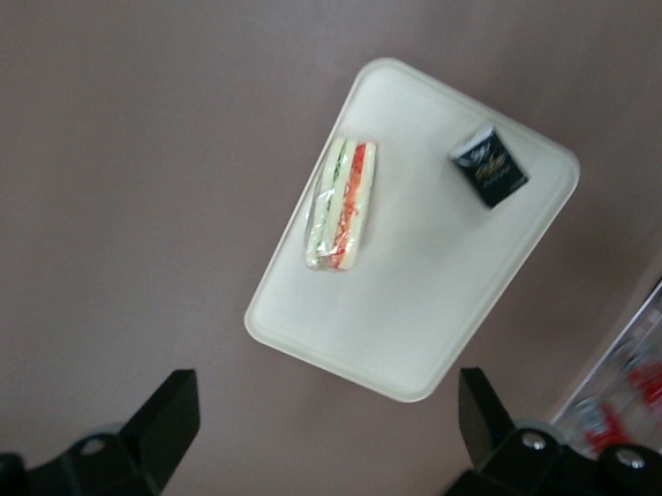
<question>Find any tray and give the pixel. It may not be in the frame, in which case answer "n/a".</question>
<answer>436,290</answer>
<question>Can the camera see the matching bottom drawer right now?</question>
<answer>no</answer>
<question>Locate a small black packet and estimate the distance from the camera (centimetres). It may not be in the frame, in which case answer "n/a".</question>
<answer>490,165, 45.5 cm</answer>
